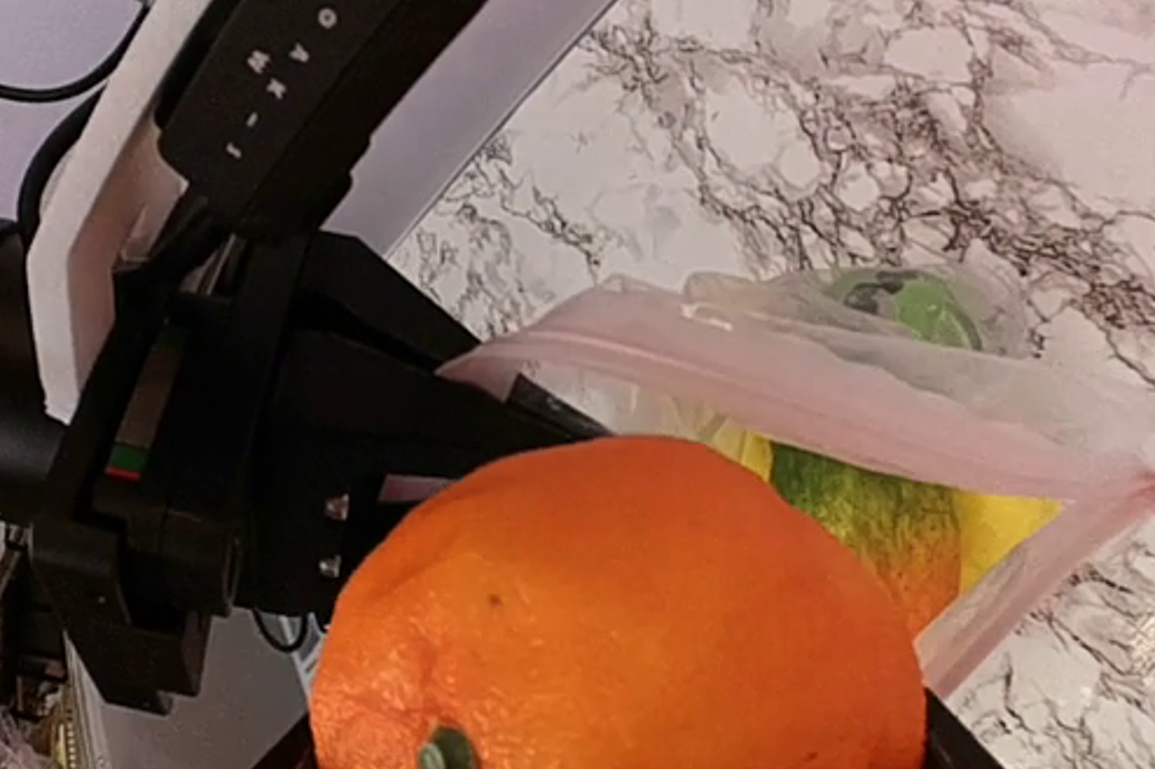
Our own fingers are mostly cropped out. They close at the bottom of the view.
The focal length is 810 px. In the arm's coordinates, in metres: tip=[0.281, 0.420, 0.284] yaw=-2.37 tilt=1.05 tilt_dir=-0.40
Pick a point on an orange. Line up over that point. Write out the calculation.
Orange: at (618, 679)
Spot straight below the gripper: (602, 753)
Gap right in the picture ≈ 0.020 m
Gap up in the picture ≈ 0.008 m
Picture right, in the arm's axes = (cos(yaw), sin(yaw)) = (cos(-2.37), sin(-2.37)) = (-0.717, -0.697)
Picture up, in the arm's axes = (-sin(yaw), cos(yaw)) = (0.697, -0.717)
Move = gap right · picture right + gap up · picture up = 0.020 · (-0.717, -0.697) + 0.008 · (0.697, -0.717) = (-0.009, -0.020) m
Goal = tip + move = (0.281, 0.420) + (-0.009, -0.020) = (0.272, 0.400) m
Distance to move = √((-0.009)² + (-0.020)²) = 0.022 m
Lined up to begin with (within 0.02 m)? 0.022 ≥ 0.02, so no
